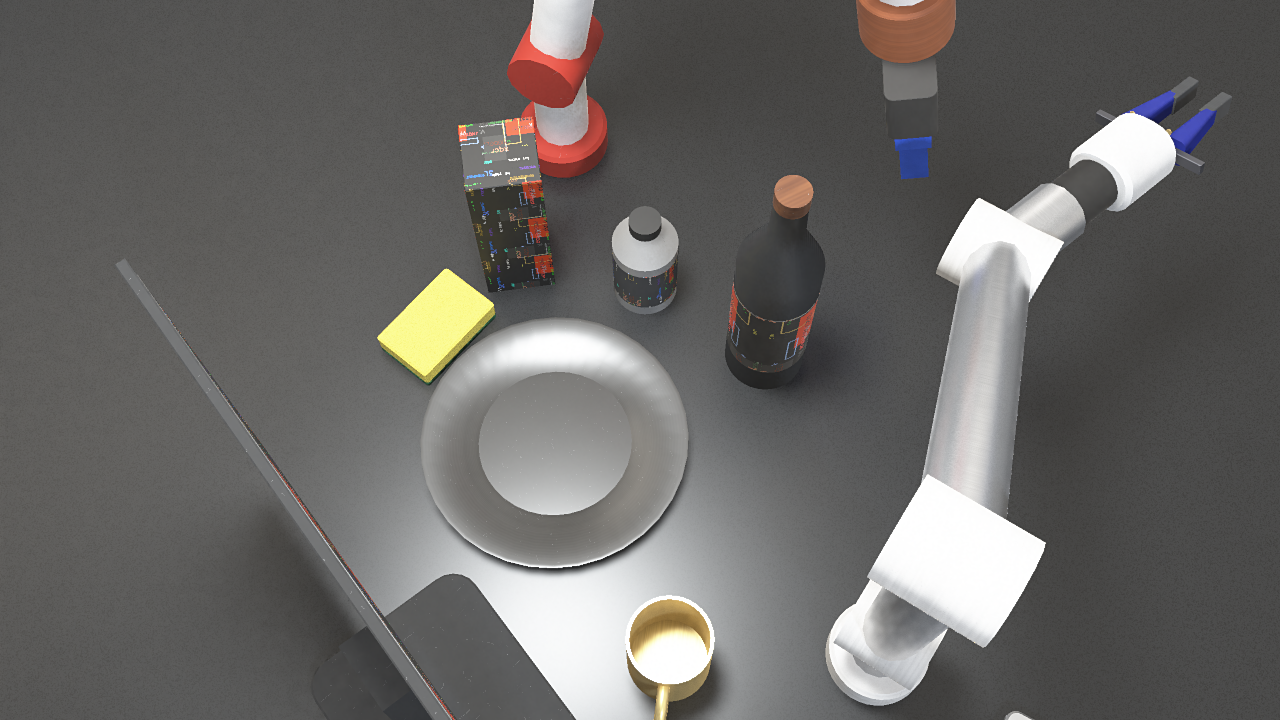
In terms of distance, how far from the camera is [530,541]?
1230 mm

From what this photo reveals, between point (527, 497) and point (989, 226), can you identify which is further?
point (527, 497)

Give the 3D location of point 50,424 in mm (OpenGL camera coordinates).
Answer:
(-564, -62, -1293)

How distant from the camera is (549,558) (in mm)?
1221

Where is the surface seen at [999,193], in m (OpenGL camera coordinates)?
(0.370, 0.171, -1.392)

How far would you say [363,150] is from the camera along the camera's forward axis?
1418 millimetres

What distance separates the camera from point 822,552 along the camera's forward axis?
1.236 meters

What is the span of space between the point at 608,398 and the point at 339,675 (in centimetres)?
35.2

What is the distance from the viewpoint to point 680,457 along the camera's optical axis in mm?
1260

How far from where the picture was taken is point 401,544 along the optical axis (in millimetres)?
1242

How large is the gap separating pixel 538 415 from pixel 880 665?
1.318 feet

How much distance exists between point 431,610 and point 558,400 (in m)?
0.232

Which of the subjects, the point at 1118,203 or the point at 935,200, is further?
the point at 935,200

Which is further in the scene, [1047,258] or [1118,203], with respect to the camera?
[1118,203]

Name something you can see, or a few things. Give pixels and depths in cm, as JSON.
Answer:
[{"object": "bottle", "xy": [775, 291], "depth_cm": 112.7}, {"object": "plate", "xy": [554, 442], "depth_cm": 127.8}]

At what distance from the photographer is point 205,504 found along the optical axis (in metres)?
1.259

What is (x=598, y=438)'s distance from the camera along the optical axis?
127.9cm

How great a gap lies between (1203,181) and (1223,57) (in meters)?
0.163
